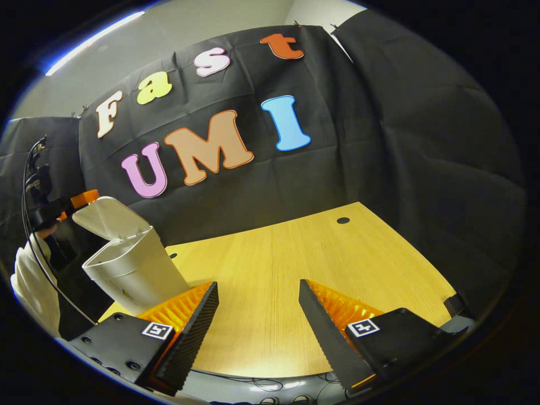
### How far away from the viewer does the point at (x=185, y=90) sit?
1: 0.193 metres 2: 0.370 metres 3: 1.368 metres 4: 0.712 metres
4

### How far away from the viewer does the desktop at (x=292, y=264) sit?
1: 0.543 metres 2: 1.142 metres
1

### How far away from the viewer does the point at (x=197, y=242) sit?
1: 0.276 metres 2: 0.499 metres 3: 0.900 metres 4: 0.153 metres
3

### How far away from the viewer does the point at (x=169, y=109) sit?
1: 0.732 metres 2: 0.202 metres 3: 0.384 metres
1

### How far away from the viewer does the point at (x=387, y=144) sit?
1: 1.211 metres 2: 0.763 metres
2

### How far away from the viewer does the point at (x=135, y=161) sit?
1: 0.312 metres 2: 1.214 metres 3: 0.771 metres 4: 0.490 metres
3

### From where this photo was taken, how far away is the point at (x=271, y=199)?
1: 0.873 metres 2: 1.475 metres
1

### What's the spatial distance between the desktop at (x=292, y=264) and the point at (x=197, y=242)?
1: 1.102 metres 2: 2.110 metres 3: 0.576 metres
3

